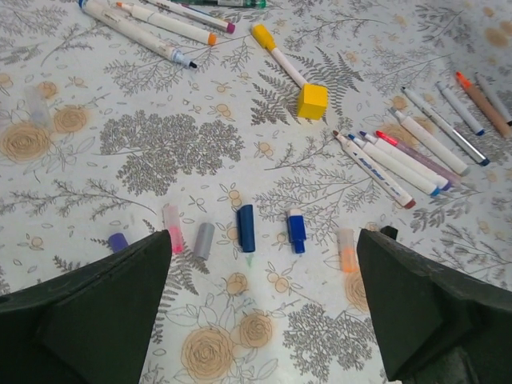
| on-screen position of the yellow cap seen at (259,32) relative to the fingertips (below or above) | above |
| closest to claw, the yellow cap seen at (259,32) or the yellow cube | the yellow cube |
